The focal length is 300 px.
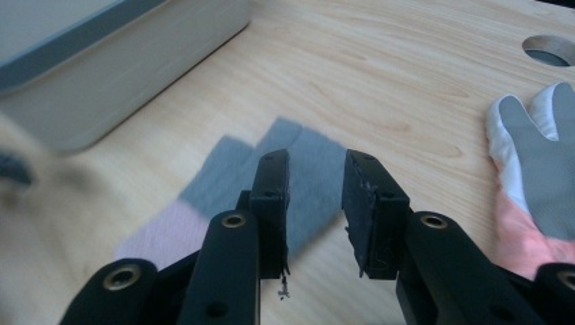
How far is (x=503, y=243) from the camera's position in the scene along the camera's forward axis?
0.526 ft

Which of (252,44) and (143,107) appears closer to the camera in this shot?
(143,107)

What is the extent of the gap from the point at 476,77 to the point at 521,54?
5.8 cm

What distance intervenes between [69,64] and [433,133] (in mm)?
271

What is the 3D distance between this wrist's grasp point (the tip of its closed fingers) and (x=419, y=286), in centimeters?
5.9

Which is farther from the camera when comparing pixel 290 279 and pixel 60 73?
pixel 60 73

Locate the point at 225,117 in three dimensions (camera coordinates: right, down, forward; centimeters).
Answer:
(-5.4, -3.9, 25.9)

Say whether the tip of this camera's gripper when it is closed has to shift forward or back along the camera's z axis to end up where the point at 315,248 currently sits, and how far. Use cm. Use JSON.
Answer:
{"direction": "forward", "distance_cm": 7.4}

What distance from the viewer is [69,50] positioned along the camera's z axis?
0.196m

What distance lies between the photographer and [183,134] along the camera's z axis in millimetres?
251

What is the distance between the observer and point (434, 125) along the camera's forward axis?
0.236m

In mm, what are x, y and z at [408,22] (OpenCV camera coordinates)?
(134, -154, 322)

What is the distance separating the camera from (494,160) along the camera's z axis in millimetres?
202

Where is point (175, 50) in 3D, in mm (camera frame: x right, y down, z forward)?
(-102, -102, 270)

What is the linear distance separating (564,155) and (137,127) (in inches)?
12.29

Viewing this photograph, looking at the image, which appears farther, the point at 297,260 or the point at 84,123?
the point at 84,123

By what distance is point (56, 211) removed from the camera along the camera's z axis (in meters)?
0.217

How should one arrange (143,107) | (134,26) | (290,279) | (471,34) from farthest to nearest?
(471,34) > (143,107) > (134,26) > (290,279)

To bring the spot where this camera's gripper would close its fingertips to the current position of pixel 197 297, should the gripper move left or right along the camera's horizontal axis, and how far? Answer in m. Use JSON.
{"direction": "left", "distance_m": 0.023}

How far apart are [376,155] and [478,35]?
193mm

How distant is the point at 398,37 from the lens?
307 millimetres

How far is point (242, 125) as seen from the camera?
25.2 cm

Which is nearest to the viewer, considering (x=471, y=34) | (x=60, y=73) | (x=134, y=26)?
(x=60, y=73)

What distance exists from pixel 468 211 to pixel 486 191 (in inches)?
0.87

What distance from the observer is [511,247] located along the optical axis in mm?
154

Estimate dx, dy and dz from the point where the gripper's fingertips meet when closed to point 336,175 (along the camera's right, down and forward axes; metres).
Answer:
(0.026, 0.003, 0.091)

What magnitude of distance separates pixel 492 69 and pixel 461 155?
0.367ft
